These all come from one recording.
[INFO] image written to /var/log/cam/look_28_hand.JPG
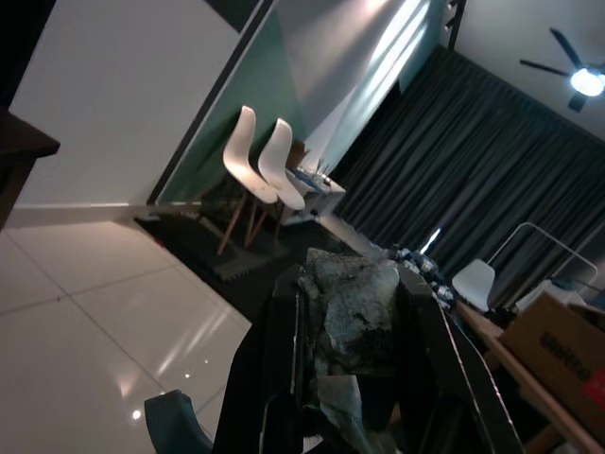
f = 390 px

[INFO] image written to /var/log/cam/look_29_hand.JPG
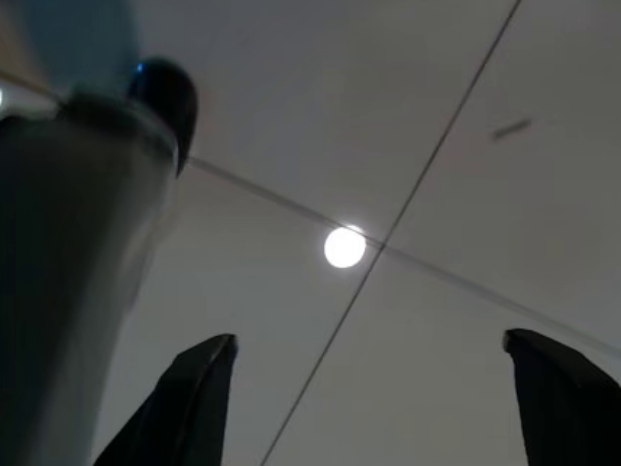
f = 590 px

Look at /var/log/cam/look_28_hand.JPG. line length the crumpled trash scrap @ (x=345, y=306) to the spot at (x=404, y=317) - 13 millimeters
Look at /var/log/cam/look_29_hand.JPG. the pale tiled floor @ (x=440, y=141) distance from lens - 624 millimeters
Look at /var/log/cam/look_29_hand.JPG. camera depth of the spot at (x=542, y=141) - 632 millimeters
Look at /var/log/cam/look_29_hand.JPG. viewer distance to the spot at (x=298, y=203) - 633 millimeters
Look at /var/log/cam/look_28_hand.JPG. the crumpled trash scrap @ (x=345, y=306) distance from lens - 85 millimeters
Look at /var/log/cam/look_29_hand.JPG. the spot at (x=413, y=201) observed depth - 642 millimeters
